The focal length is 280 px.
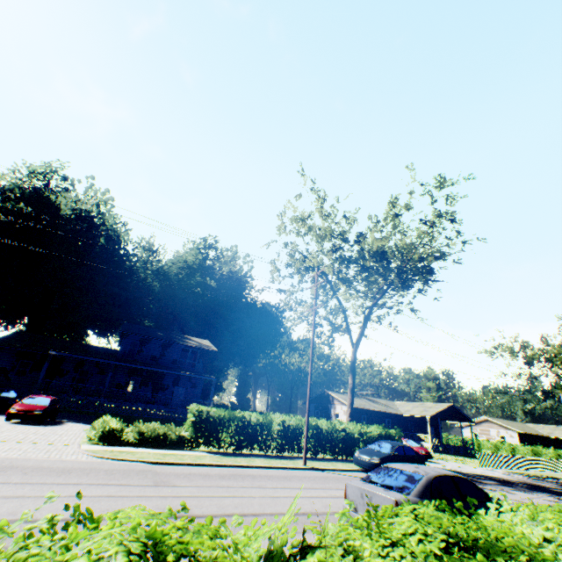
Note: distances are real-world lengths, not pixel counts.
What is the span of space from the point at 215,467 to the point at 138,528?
42.9ft

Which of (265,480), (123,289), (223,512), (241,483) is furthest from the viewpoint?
(123,289)

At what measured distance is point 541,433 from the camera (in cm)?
5600

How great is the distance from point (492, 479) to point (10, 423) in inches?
1245

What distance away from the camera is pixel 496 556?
2.21 m

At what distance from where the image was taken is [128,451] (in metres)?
12.7

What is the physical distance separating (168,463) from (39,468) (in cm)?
442

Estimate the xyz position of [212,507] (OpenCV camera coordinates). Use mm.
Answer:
(-1794, 5983, 7406)

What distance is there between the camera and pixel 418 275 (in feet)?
88.8

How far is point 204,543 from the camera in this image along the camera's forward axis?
5.19 feet

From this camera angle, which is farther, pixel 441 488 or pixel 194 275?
pixel 194 275

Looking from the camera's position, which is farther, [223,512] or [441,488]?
[223,512]

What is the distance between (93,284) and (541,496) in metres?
51.1

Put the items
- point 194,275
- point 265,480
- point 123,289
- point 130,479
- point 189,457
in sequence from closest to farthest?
point 130,479, point 265,480, point 189,457, point 123,289, point 194,275

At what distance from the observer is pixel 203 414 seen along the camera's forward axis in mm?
16203

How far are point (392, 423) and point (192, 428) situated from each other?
37311mm

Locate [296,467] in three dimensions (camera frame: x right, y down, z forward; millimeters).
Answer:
(779, 9458, 14242)

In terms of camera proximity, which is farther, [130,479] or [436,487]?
[130,479]

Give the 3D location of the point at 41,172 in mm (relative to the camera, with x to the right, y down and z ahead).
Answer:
(-36990, -16764, 43438)

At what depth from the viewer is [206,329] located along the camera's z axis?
55.0 meters

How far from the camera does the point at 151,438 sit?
14656mm

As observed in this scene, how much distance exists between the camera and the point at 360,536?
2.09 metres

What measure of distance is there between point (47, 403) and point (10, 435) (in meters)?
6.63
